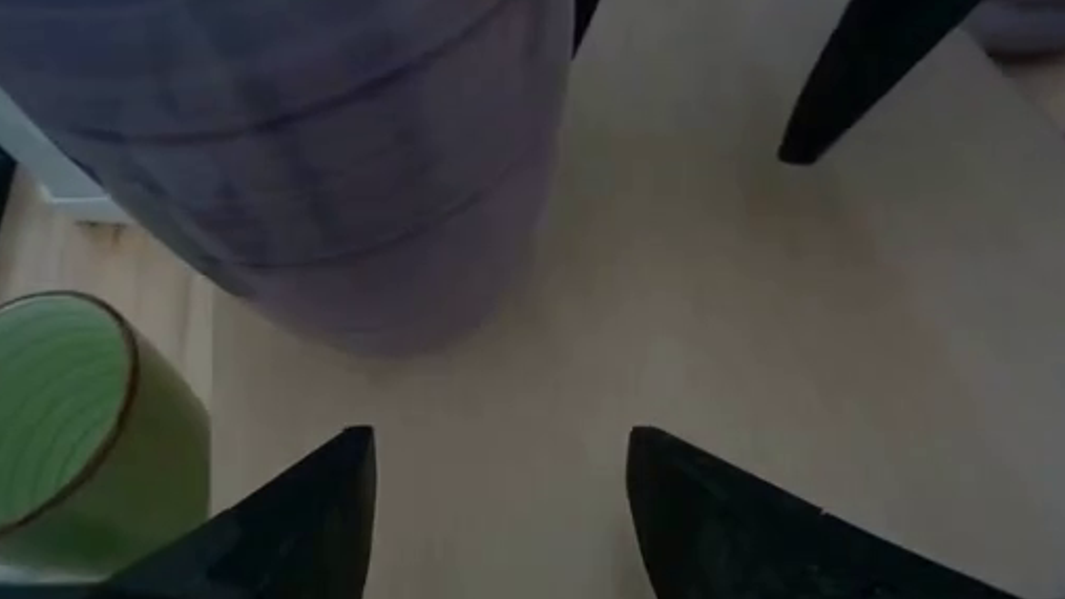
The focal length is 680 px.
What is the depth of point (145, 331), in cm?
34.9
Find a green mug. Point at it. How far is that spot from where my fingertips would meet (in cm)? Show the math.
Where the fingertips would meet: pixel (515, 463), depth ≈ 11.0 cm
Green mug: pixel (43, 465), depth ≈ 20.5 cm
Ahead = object depth - fingertip depth = 20.5 - 11.0 = 9.5 cm
Right of the fingertips ≈ -13.4 cm
Down from the fingertips ≈ 1.8 cm
Total distance = sqrt(ahead^2 + right^2 + down^2) = sqrt(9.5^2 + (-13.4)^2 + 1.8^2) = 16.5 cm
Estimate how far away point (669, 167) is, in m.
0.155
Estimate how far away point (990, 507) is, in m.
0.107
